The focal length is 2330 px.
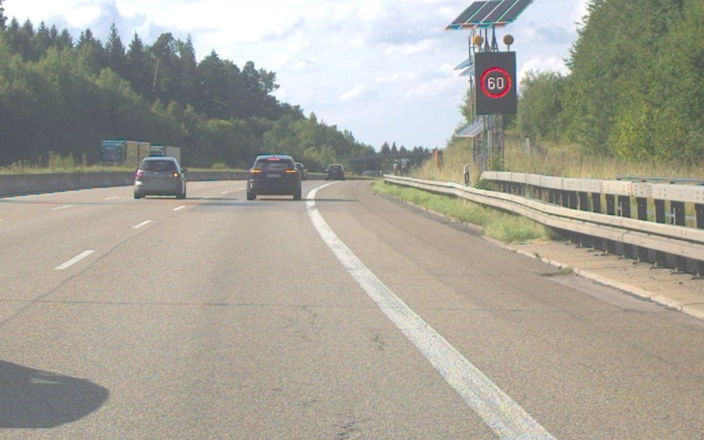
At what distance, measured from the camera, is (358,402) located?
14594 mm

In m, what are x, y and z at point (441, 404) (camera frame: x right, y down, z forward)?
(0.55, 1.13, 14.43)

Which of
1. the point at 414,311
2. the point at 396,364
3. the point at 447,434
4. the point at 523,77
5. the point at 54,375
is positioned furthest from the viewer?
the point at 523,77

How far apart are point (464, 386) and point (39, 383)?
2.85 m

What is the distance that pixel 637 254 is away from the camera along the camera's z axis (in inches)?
1298

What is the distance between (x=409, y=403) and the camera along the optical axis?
14.6m

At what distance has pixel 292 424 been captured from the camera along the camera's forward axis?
13.4m

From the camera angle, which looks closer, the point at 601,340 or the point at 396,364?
the point at 396,364

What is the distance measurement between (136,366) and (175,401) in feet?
8.06

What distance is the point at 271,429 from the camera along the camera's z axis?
13101 millimetres

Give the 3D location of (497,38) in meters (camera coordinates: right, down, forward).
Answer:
(4.82, -5.96, 77.36)

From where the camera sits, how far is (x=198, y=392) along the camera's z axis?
1503 cm

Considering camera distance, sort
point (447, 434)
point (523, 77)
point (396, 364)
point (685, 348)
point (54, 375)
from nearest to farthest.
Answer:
point (447, 434) → point (54, 375) → point (396, 364) → point (685, 348) → point (523, 77)

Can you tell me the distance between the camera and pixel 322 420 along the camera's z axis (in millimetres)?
13525

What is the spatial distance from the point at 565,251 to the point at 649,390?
771 inches

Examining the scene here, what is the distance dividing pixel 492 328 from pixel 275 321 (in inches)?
79.9

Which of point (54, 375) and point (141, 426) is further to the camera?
point (54, 375)

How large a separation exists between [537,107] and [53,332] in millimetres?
58388

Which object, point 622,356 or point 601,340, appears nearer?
point 622,356

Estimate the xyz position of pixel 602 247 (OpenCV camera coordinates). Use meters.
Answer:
(3.82, 0.41, 35.77)

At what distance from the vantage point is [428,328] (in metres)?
20.8

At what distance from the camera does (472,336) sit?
66.7 feet

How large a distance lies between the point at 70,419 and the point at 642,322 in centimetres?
939
